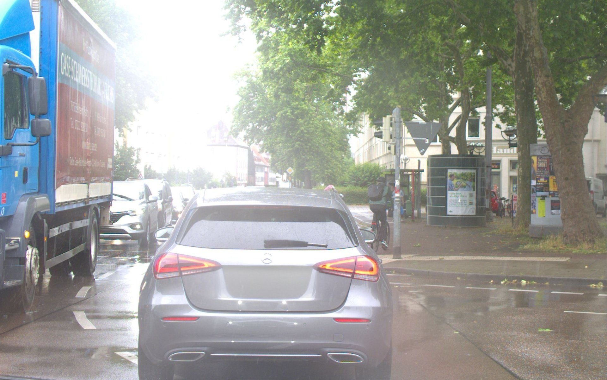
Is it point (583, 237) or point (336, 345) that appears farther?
point (583, 237)

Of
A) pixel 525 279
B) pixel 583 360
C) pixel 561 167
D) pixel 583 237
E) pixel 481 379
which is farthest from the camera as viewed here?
pixel 561 167

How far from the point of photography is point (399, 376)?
6956mm

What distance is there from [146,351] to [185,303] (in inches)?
15.3

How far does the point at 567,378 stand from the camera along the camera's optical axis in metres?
8.50

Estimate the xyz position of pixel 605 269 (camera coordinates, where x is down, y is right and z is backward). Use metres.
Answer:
(1.58, 5.81, -20.69)

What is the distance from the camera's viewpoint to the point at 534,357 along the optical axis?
9.60m

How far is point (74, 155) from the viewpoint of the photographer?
13.8 meters

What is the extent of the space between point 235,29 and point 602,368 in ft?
100.0

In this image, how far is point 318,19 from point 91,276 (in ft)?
98.1

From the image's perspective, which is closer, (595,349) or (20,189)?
(595,349)

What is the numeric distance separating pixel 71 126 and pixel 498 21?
28030 mm

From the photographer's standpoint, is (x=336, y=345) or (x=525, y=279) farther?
(x=525, y=279)

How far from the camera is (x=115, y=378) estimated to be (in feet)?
22.4

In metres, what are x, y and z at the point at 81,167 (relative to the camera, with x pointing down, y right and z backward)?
(-0.25, -2.89, -14.21)

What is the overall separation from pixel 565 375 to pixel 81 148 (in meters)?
7.72

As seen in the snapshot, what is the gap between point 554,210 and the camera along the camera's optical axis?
31.4 meters

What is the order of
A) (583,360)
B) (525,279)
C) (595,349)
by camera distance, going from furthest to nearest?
(525,279) > (595,349) > (583,360)

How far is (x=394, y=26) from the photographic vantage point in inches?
1623

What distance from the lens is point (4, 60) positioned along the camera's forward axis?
10.9 meters

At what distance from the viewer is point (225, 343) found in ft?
22.5

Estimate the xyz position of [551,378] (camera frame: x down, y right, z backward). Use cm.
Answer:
(151, 198, -856)

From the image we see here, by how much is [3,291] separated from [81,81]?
3.62 metres
